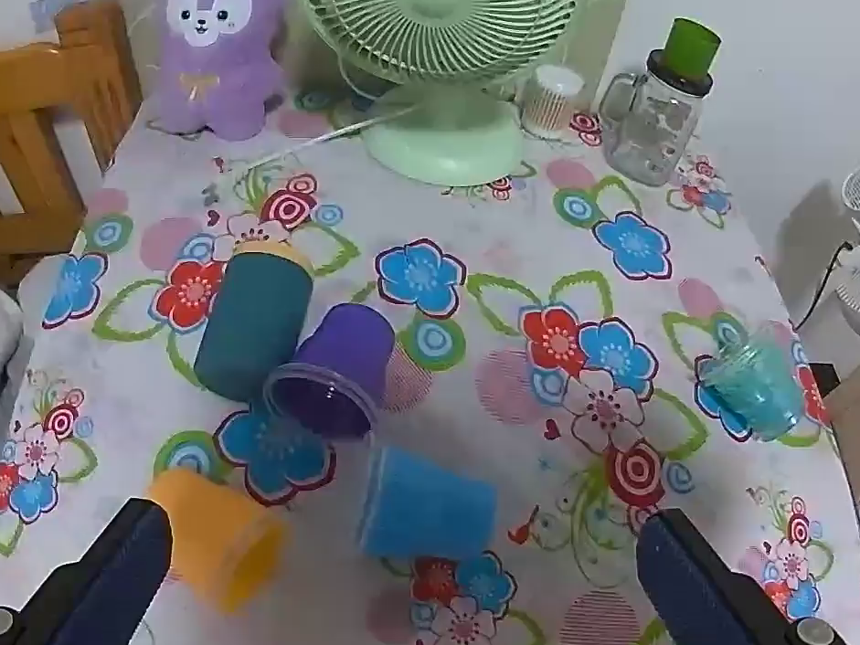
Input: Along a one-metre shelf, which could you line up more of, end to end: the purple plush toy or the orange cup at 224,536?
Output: The orange cup
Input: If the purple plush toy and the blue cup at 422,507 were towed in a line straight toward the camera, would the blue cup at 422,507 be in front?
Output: Yes
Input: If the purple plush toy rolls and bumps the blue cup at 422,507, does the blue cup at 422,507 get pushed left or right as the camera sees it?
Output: Right
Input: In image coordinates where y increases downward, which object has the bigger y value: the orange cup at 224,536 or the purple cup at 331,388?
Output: The orange cup
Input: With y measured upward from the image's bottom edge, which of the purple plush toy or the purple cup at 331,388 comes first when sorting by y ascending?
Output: The purple cup
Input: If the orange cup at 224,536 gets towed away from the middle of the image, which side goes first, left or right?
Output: Left
